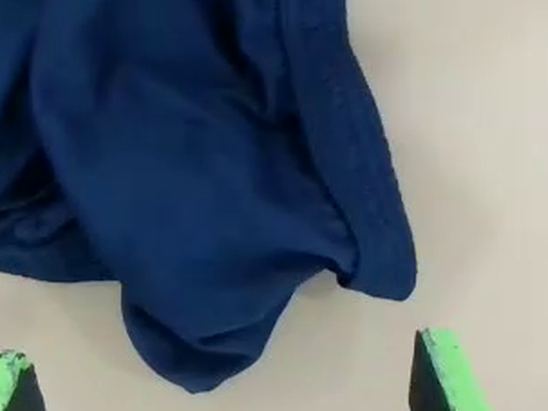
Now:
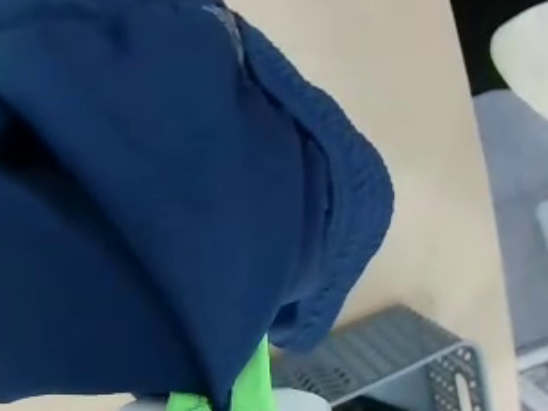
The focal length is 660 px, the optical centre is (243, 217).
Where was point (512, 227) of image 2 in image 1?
out of view
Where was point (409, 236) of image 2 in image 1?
out of view
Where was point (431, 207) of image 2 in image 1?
out of view
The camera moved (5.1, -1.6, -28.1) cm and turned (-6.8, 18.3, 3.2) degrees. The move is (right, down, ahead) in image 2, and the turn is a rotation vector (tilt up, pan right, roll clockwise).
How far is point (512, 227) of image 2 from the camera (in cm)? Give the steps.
In image 1: out of view, so can't triangulate
Depth by eye ≈ 180.3 cm
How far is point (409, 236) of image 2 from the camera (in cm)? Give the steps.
In image 1: out of view, so can't triangulate
Depth by eye ≈ 67.6 cm
